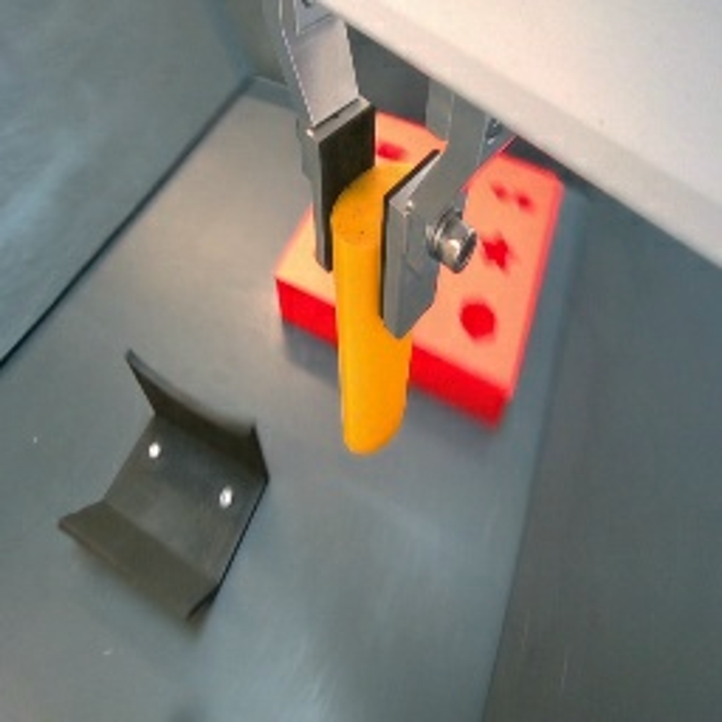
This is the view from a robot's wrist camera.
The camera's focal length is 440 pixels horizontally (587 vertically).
Q1. Tell me if pixel (x=393, y=489) is beyond 800 mm from the camera. True or false?
A1. false

Q2. Is pixel (x=638, y=455) at a shallower depth than pixel (x=568, y=111)? True or false?
A2. false

Q3. the depth at pixel (x=74, y=588)?
A3. 343 mm

Q4. Report the depth value at pixel (x=613, y=669).
A4. 259 mm

Q5. What is the depth value of pixel (x=432, y=531)?
A5. 364 mm

Q6. How far away does pixel (x=133, y=368) sit from the point where this was shot?
A6. 354 mm

Q7. In three-dimensional space, how far apart are pixel (x=74, y=588) and pixel (x=393, y=489)?
A7. 262 mm

Q8. Between pixel (x=133, y=368) and pixel (x=432, y=531), what's the distance?
A8. 264 mm

